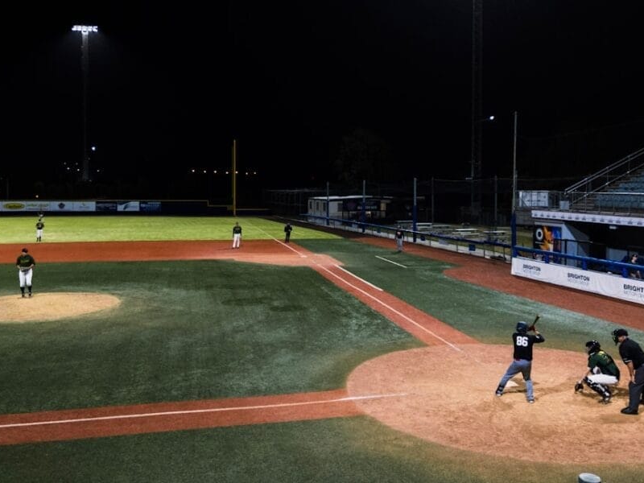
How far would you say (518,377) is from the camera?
1332 cm

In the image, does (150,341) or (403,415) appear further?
(150,341)

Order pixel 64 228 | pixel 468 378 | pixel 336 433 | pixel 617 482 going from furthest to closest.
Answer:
1. pixel 64 228
2. pixel 468 378
3. pixel 336 433
4. pixel 617 482

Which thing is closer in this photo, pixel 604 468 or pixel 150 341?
pixel 604 468

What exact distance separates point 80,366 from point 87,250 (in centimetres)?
2700

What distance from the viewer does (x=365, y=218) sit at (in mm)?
60963

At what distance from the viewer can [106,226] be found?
205 ft

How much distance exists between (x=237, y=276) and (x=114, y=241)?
21296 millimetres

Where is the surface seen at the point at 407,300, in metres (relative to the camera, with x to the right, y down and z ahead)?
(3.22, 2.22, 22.60)

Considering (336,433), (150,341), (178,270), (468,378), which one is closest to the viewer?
(336,433)

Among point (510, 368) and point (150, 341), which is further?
point (150, 341)

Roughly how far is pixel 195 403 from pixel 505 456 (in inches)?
226

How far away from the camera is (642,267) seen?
2174 cm

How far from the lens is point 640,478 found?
836cm

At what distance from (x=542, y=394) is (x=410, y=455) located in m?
4.18

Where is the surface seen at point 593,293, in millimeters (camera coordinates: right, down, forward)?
(10790, 2063, 23784)

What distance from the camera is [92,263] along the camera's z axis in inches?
1292

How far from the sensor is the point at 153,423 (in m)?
10.5

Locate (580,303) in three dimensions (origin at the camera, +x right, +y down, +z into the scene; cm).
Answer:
(956, 228, 2213)

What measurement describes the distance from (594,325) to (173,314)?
1335 cm

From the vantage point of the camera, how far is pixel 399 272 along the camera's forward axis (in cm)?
2980

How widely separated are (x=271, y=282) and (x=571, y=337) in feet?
44.2

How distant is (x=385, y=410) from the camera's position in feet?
36.5
